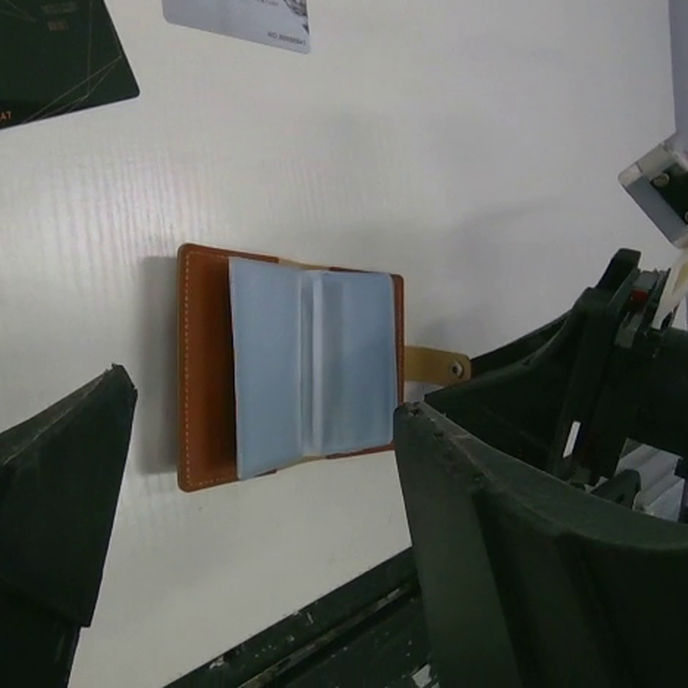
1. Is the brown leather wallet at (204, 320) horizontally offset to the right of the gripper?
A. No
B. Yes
A
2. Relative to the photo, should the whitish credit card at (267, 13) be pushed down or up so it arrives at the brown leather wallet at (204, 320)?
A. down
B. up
A
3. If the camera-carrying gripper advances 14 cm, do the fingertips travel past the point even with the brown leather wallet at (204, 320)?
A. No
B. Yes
B
